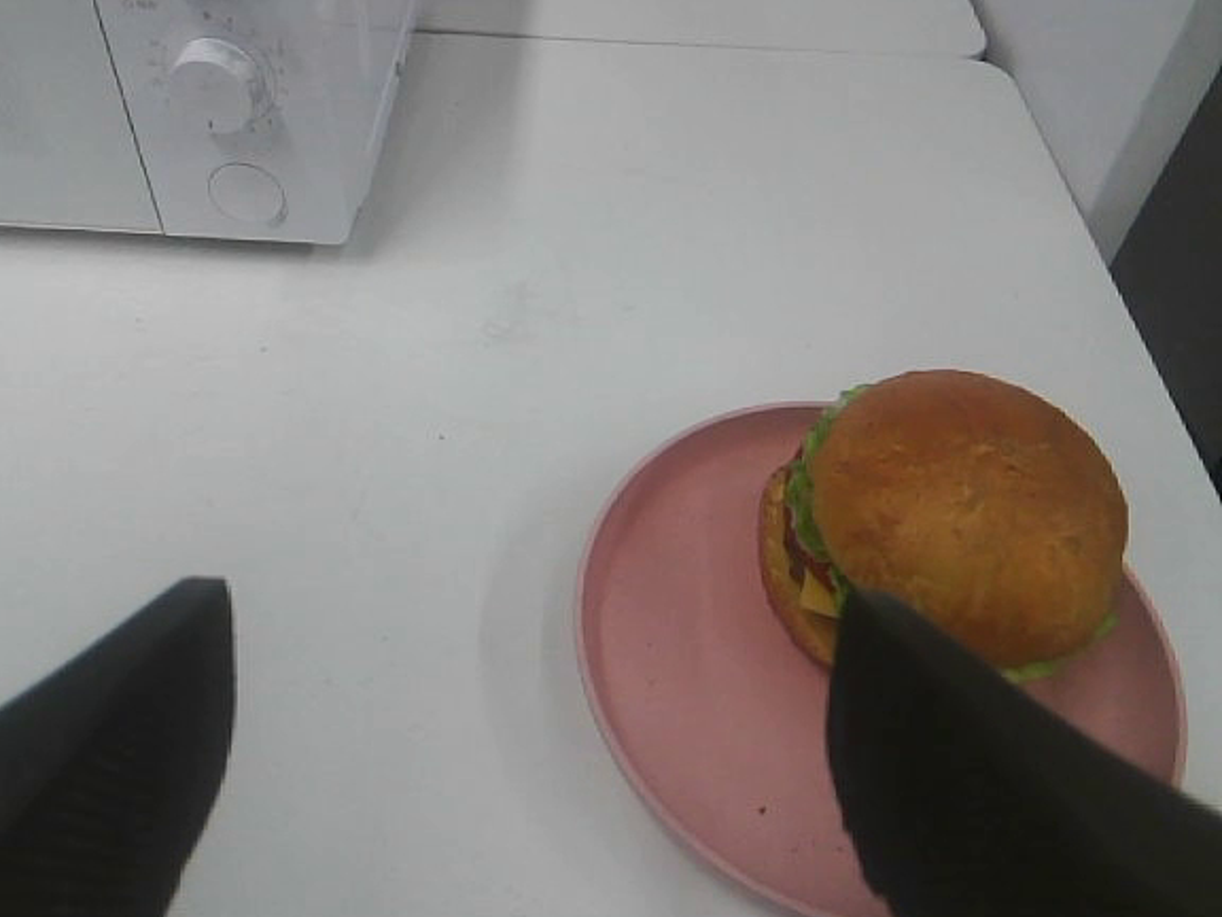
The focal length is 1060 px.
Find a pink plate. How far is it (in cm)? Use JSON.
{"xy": [694, 656], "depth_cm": 38.7}
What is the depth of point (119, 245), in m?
0.545
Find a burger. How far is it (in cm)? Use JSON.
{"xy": [957, 516], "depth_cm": 32.1}
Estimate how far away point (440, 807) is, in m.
0.355
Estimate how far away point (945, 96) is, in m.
0.653
